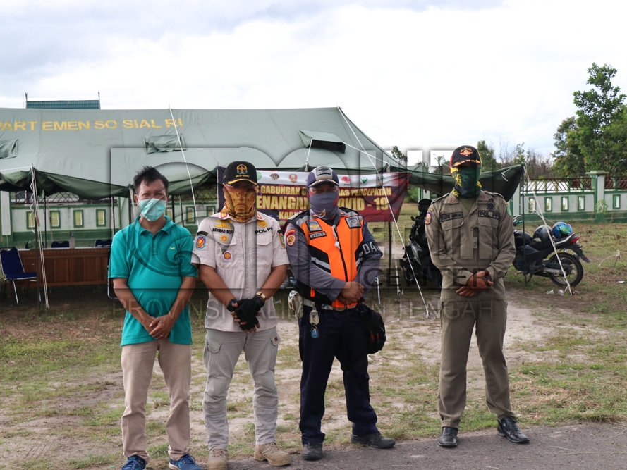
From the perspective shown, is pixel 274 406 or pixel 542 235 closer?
pixel 274 406

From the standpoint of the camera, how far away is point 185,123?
1159 cm

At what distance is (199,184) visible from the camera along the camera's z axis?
9688 mm

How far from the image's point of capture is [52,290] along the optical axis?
11.6 meters

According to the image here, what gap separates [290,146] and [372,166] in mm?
1741

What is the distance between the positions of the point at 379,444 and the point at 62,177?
7064 mm

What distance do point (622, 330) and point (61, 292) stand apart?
911 centimetres

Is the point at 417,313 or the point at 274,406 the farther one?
the point at 417,313

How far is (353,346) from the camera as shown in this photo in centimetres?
385

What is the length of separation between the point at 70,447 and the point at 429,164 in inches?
294

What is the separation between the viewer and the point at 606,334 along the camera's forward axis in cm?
729

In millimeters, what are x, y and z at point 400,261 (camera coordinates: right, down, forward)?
(1555, 468, 11320)

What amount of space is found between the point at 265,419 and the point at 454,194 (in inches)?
73.7

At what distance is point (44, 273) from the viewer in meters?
9.22

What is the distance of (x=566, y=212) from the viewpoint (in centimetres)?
1977

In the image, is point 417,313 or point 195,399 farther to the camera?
point 417,313

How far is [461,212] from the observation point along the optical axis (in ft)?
13.5

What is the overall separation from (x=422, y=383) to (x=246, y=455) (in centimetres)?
222

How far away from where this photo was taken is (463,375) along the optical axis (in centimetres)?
403

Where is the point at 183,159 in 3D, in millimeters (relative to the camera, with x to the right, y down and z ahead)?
(-2121, -1233, 10252)

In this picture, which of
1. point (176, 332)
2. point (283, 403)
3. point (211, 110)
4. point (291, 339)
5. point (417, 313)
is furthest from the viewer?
point (211, 110)

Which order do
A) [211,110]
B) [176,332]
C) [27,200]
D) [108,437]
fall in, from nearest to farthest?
1. [176,332]
2. [108,437]
3. [211,110]
4. [27,200]

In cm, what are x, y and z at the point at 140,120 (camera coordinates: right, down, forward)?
(-319, -211, 1158)
